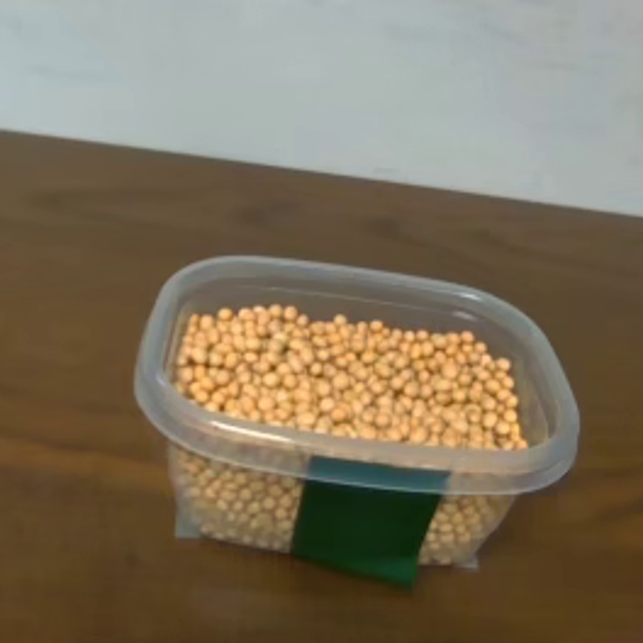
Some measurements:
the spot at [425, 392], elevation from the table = 57 millimeters
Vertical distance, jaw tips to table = 166 millimeters
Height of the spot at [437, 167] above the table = 22 millimeters
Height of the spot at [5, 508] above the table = 0 millimeters
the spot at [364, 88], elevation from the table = 76 millimeters
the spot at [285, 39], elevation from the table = 103 millimeters
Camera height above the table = 244 millimeters
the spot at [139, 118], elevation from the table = 29 millimeters
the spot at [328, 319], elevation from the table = 58 millimeters
